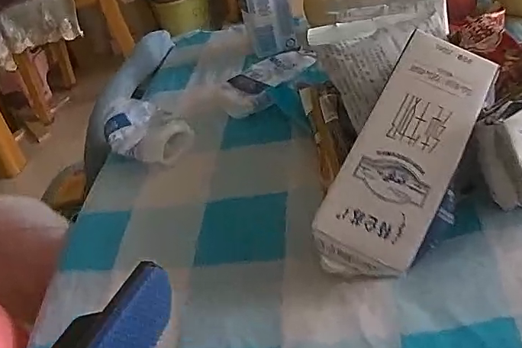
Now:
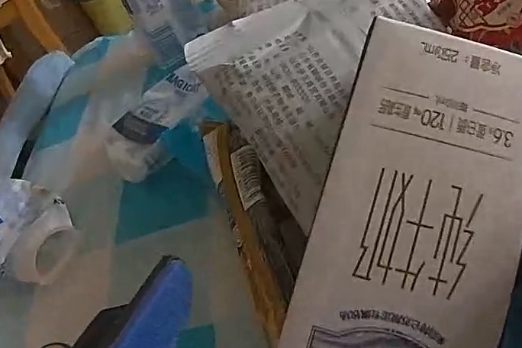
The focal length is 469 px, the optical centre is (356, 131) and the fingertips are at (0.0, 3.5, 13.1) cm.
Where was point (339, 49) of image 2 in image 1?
[393, 47]
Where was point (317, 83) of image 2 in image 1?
[379, 62]
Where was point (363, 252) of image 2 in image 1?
[392, 126]
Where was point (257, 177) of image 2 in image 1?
[335, 108]
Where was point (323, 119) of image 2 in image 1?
[379, 79]
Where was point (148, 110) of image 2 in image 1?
[256, 74]
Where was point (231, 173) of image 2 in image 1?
[319, 106]
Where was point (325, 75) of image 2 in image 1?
[384, 59]
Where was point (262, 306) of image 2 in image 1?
[324, 171]
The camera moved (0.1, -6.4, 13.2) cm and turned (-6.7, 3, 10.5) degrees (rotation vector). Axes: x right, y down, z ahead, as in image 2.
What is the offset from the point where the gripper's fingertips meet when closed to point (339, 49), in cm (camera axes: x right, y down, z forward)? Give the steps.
Match in image 1: (393, 47)
Lens distortion: small
Without the rotation = (393, 47) rotated by (6.7, -3, -10.5) degrees = (348, -14)
Parallax in y = -14 − 49 = -63 px
Pixels from centre = -14 − 131 = -145 px
Depth = (focal length × move down − pixels from centre × move ahead) ÷ parallax = (469 × (-6.4) − (-145) × 13.2) ÷ (-63) = (-3001.6 − (-1914)) ÷ (-63) = -1087.6 ÷ (-63) = 17.3 cm
Right of the camera = (x − centre x) × depth ÷ focal length = (339 − 356) × 17.3 ÷ 469 = -0.6 cm
Down from the camera = (y − centre y) × depth ÷ focal length = (49 − 131) × 17.3 ÷ 469 = -3.0 cm
Offset = (right, down, depth) − fingertips = (-0.6, -3.0, 17.3) − (0.0, 3.5, 13.1) = (-0.6, -6.5, 4.2) cm
Between the fingers? no
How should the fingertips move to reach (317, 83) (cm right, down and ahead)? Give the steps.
Match in image 1: (379, 62)
Lens distortion: small
Without the rotation = (379, 62) rotated by (6.7, -3, -10.5) degrees = (336, 4)
Parallax in y = 4 − 83 = -79 px
Pixels from centre = 4 − 131 = -127 px
Depth = (focal length × move down − pixels from centre × move ahead) ÷ parallax = (469 × (-6.4) − (-127) × 13.2) ÷ (-79) = (-3001.6 − (-1676.4)) ÷ (-79) = -1325.2 ÷ (-79) = 16.8 cm
Right of the camera = (x − centre x) × depth ÷ focal length = (317 − 356) × 16.8 ÷ 469 = -1.4 cm
Down from the camera = (y − centre y) × depth ÷ focal length = (83 − 131) × 16.8 ÷ 469 = -1.7 cm
Offset = (right, down, depth) − fingertips = (-1.4, -1.7, 16.8) − (0.0, 3.5, 13.1) = (-1.4, -5.2, 3.7) cm
Between the fingers? no
